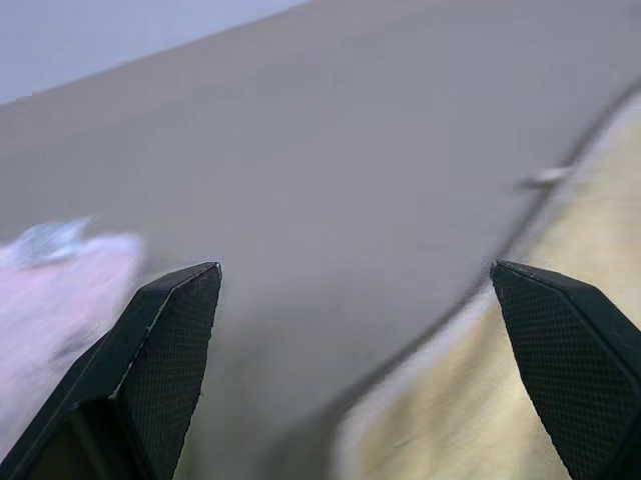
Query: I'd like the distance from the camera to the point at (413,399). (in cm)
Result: 15.4
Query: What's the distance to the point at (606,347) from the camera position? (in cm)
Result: 6.3
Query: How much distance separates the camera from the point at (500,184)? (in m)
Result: 0.253
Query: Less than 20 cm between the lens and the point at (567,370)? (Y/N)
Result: Y
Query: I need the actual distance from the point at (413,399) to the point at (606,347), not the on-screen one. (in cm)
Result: 10.2
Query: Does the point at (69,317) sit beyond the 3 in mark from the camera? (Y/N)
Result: Y
